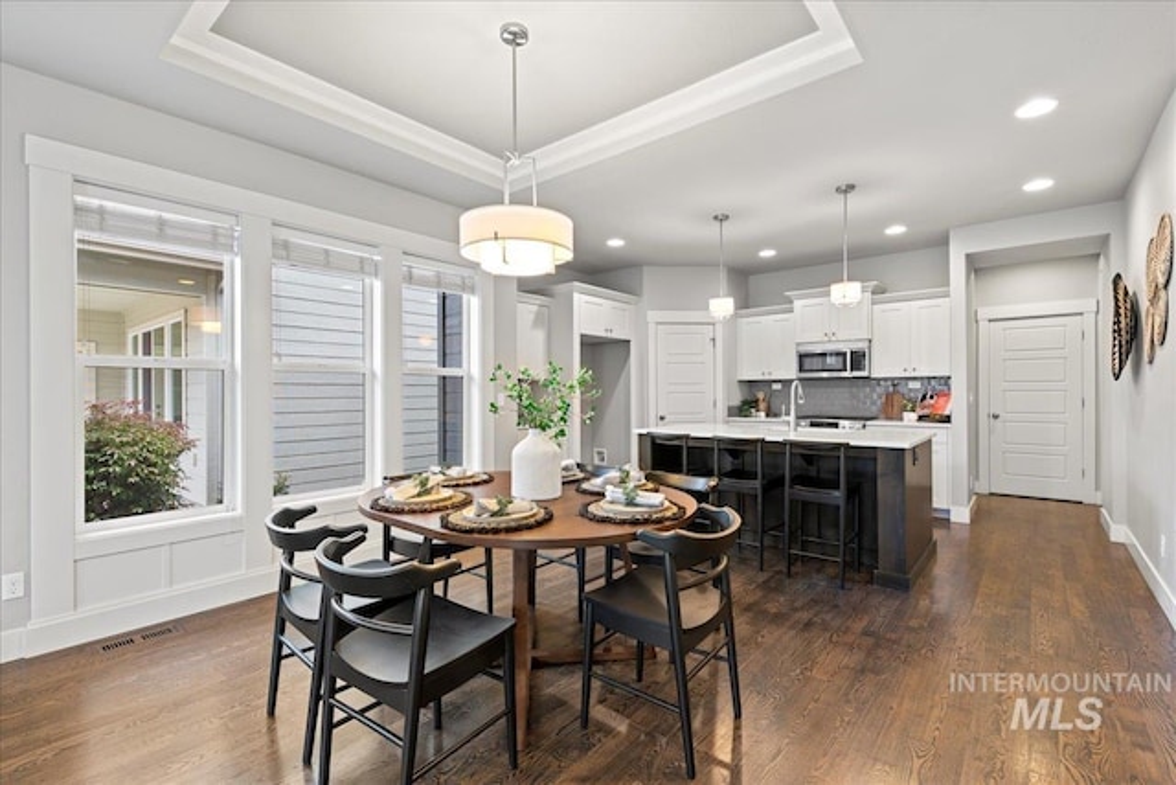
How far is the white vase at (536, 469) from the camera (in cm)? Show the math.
Endpoints: (535, 428), (535, 501)
True size ≈ 31.9 cm
Apparent size = 501 − 428 = 73 px
Focal length ≈ 560 px
Distance from the camera = focal length × true size / apparent size = 560 × 31.9 / 73 = 244.7 cm
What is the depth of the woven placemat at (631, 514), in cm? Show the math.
Endpoints: (579, 511), (682, 514)
True size ≈ 38.6 cm
Apparent size = √((682 − 579)² + (514 − 511)²) = 103 px
Distance from the camera = focal length × true size / apparent size = 560 × 38.6 / 103 = 209.9 cm
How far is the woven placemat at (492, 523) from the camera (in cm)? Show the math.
Endpoints: (440, 523), (552, 518)
True size ≈ 39.7 cm
Apparent size = √((552 − 440)² + (523 − 518)²) = 112 px
Distance from the camera = focal length × true size / apparent size = 560 × 39.7 / 112 = 198.5 cm
